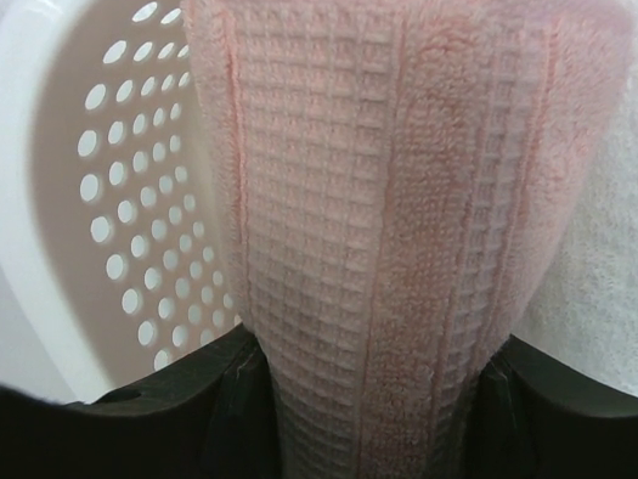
Tell me how far the end effector's fingertips are from the perforated white plastic basket at column 102, row 230. Use a full sentence.
The distance from the fingertips to the perforated white plastic basket at column 102, row 230 is 75 mm.
What's the sideways correction so the jaws line up with the pink towel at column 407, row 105? Use a full sentence.
The left/right displacement of the pink towel relative to the tool tip is 8 mm right.
